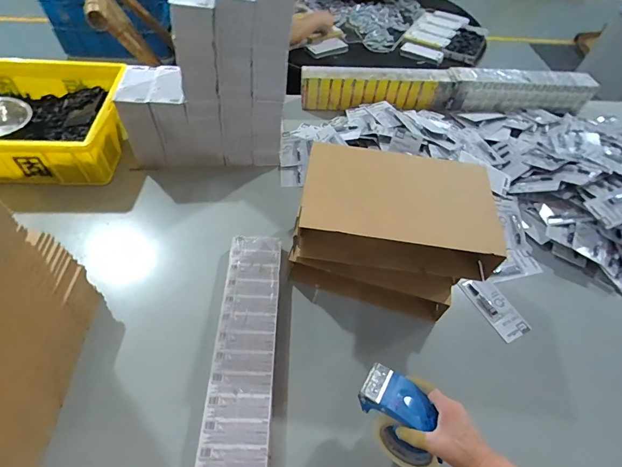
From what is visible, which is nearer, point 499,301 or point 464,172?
point 464,172

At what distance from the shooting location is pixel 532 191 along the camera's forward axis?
909 millimetres

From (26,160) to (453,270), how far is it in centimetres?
98.3

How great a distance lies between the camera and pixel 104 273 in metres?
0.771

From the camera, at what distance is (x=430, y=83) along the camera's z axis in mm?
1073

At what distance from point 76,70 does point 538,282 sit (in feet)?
4.411

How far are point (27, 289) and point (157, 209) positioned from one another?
34.0 cm

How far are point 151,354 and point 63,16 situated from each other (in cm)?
141.5

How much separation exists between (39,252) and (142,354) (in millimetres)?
257

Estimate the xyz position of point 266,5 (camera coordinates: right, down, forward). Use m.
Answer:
(-0.086, -0.436, 0.676)

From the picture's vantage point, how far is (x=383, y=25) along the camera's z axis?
152.8 centimetres

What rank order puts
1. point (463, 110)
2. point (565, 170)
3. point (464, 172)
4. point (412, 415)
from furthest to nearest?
point (463, 110), point (565, 170), point (464, 172), point (412, 415)

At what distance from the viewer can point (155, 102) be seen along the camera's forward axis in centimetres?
81.7

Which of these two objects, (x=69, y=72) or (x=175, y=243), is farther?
(x=69, y=72)

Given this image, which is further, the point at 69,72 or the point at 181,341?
the point at 69,72

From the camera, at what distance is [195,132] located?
884 mm

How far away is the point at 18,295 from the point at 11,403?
0.162 m

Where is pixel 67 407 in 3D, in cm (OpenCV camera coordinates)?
(-41.9, 29.8, 60.8)

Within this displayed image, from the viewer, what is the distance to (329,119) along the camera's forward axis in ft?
3.687

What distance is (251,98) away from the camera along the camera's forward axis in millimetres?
836

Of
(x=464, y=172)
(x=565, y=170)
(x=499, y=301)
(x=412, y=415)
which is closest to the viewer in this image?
(x=412, y=415)

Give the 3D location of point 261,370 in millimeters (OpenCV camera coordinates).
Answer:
(-90, 247, 638)

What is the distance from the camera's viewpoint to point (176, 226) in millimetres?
835
